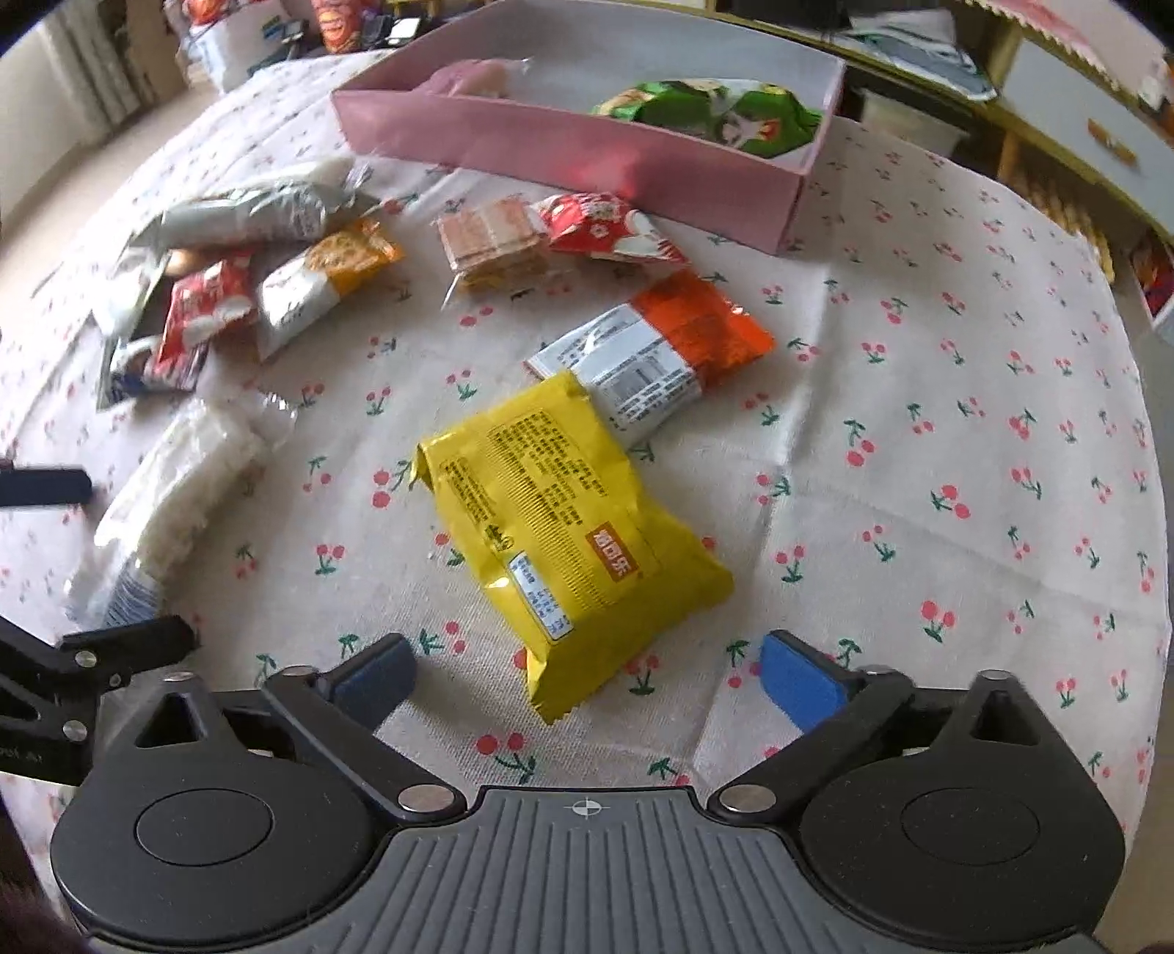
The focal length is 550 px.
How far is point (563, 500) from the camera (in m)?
0.15
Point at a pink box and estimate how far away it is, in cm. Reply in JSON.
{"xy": [588, 51], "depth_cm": 30.3}
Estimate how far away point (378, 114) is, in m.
0.22
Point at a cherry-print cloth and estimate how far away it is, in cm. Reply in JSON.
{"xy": [927, 488], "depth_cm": 16.8}
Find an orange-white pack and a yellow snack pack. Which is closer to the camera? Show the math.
Orange-white pack: pixel (650, 356), depth ~ 17.8 cm
Yellow snack pack: pixel (588, 568), depth ~ 14.0 cm
Depths: 14.0 < 17.8
Answer: yellow snack pack
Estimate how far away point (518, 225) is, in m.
0.20
